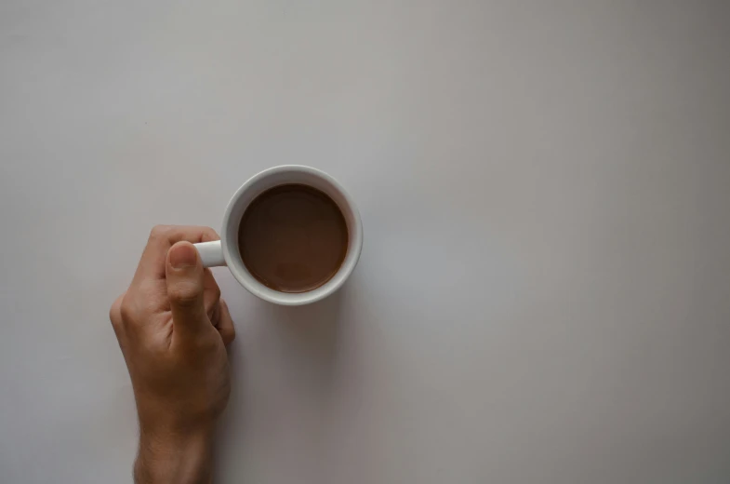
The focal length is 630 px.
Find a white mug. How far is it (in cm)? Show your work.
Pixel: (238, 209)
Opposite edges: (201, 256), (357, 211)
Span in the image = sqrt((357 - 201)^2 + (256 - 211)^2) = 162 px
Actual span: about 9.8 cm
Distance = focal length * actual span / span in the image = 630 * 9.8 / 162 = 38.1 cm
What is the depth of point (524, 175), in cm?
45.1
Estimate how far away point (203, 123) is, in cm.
44.0
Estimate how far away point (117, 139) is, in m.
0.442
